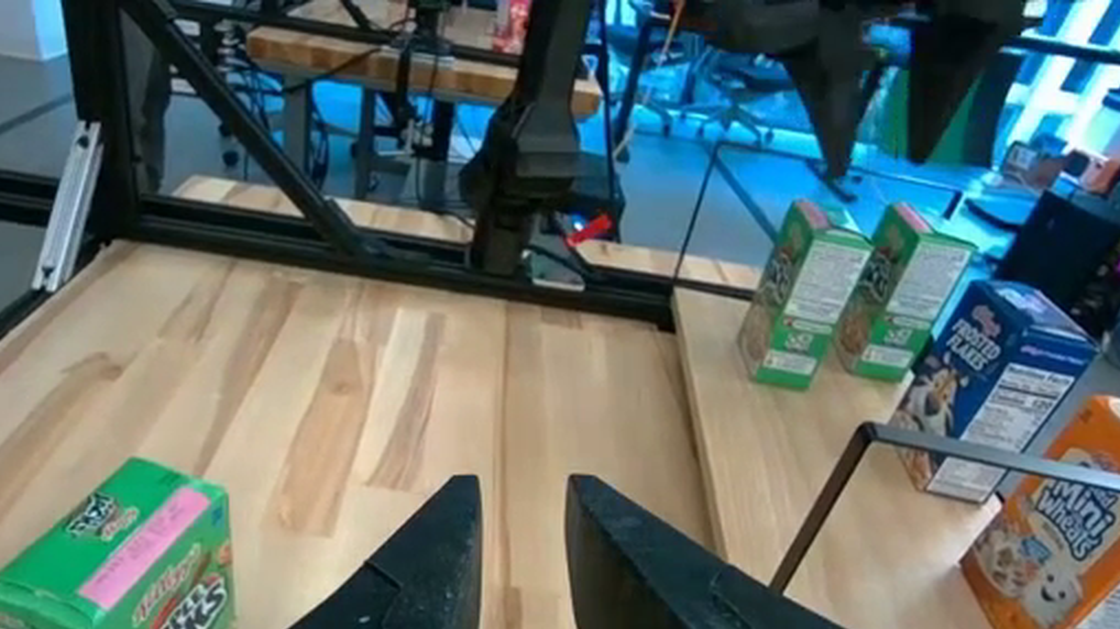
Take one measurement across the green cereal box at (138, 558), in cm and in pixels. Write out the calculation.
Real span ≈ 7.7 cm
Opposite edges: (14, 558), (229, 558)
Span in the image = 229 - 14 = 215 px
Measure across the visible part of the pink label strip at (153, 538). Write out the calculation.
Real span ≈ 5.1 cm
Opposite edges: (93, 599), (199, 493)
Span in the image = √((199 - 93)² + (599 - 493)²) = 150 px
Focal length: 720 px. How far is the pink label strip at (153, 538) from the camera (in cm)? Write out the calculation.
Depth = focal length × real span / span in the image = 720 × 5.1 / 150 = 24.5 cm
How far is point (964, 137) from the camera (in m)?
3.928
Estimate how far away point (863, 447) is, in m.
0.264
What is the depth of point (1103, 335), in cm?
273.7
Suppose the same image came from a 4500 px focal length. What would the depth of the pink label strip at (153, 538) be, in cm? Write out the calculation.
Depth = focal length × real span / span in the image = 4500 × 5.1 / 150 = 153.0 cm
